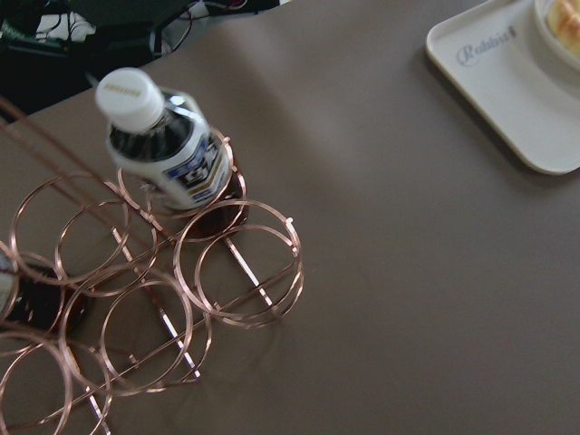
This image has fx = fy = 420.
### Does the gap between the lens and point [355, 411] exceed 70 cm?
No.

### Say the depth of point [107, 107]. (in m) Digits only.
0.29

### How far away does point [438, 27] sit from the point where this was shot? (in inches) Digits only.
22

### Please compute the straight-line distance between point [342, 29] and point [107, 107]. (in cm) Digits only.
39

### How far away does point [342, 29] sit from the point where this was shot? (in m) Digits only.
0.57

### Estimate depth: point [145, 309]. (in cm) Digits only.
41

